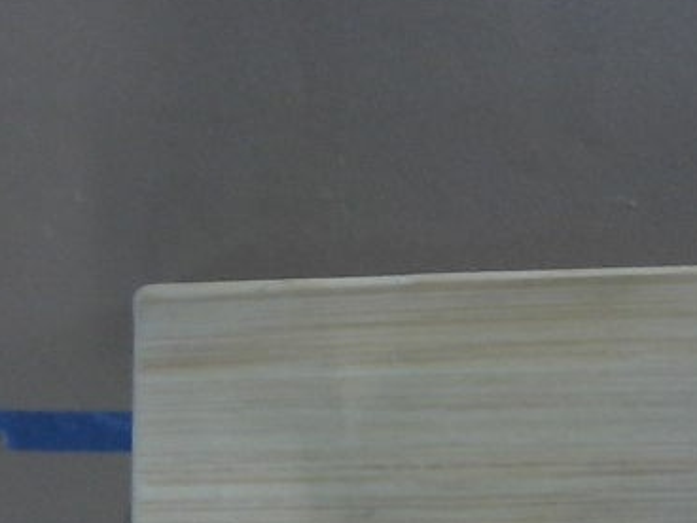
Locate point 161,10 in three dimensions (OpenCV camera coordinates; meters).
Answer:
(-0.049, -0.067, 0.237)

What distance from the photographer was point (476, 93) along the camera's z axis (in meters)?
0.22

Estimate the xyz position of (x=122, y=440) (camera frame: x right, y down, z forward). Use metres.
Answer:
(-0.057, 0.046, 0.235)

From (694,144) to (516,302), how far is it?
6.0 centimetres

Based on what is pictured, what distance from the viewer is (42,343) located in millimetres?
241

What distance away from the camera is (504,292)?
0.20 meters

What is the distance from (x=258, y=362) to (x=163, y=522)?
0.04 metres

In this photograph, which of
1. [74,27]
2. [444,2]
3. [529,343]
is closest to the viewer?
[529,343]

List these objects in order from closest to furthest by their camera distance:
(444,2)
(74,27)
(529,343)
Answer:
(529,343) → (444,2) → (74,27)

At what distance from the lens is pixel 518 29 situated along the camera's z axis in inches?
8.52

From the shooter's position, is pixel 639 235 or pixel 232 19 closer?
pixel 639 235

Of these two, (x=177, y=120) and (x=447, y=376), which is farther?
(x=177, y=120)

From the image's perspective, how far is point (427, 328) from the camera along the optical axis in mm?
202

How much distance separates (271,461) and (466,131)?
9.2 cm

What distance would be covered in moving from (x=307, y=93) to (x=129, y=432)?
0.10m

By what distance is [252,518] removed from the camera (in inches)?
8.23

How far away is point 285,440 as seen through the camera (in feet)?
0.68

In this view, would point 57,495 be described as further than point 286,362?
Yes

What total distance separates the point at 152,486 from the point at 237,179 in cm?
7.7

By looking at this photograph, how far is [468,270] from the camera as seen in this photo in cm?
21.6

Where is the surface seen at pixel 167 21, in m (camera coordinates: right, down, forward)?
(-0.048, -0.064, 0.237)

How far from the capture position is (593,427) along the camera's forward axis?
0.19 meters

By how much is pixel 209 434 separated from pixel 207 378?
0.01m
